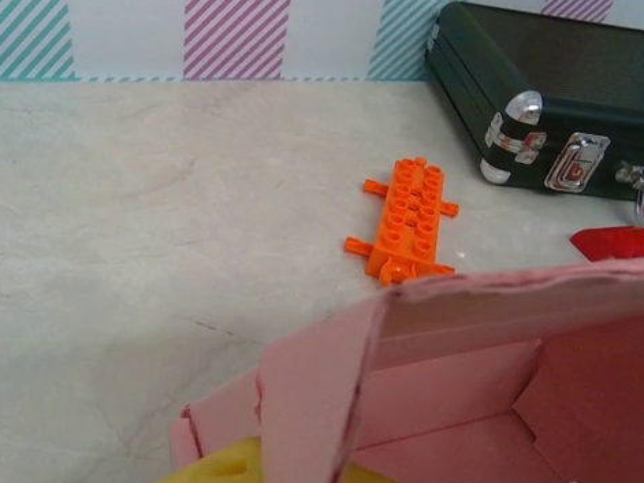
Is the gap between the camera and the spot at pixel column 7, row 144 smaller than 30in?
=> Yep.
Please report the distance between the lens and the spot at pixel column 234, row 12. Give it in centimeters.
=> 43.4cm.
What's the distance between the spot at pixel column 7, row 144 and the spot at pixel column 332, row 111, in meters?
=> 0.236m.
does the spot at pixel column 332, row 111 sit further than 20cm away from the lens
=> Yep.
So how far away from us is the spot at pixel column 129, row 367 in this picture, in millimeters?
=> 213mm.
